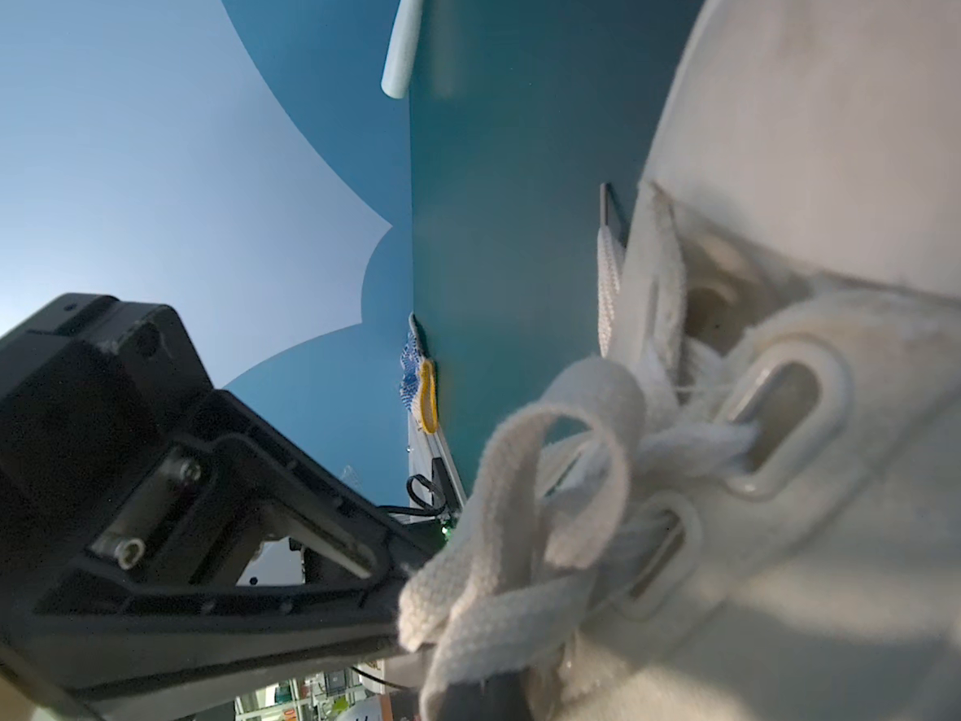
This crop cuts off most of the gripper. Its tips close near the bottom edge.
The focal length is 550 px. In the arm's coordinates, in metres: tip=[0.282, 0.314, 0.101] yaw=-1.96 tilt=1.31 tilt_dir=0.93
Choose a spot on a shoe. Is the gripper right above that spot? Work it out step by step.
Shoe: at (887, 506)
Spot straight below the gripper: (556, 658)
Error right in the image ~ 0.035 m
Error up in the image ~ 0.041 m
Image right, in the arm's axes = (cos(yaw), sin(yaw)) = (cos(-1.96), sin(-1.96)) = (-0.379, -0.925)
Image up, in the arm's axes = (-sin(yaw), cos(yaw)) = (0.925, -0.379)
Move = error right * image right + error up * image up = 0.035 * (-0.379, -0.925) + 0.041 * (0.925, -0.379) = (0.025, -0.048) m
New position = tip + move = (0.282, 0.314) + (0.025, -0.048) = (0.307, 0.266) m
Distance to move = sqrt(0.025**2 + (-0.048)**2) = 0.054 m
Lined up (within 0.02 m)? 0.054 >= 0.02, so no
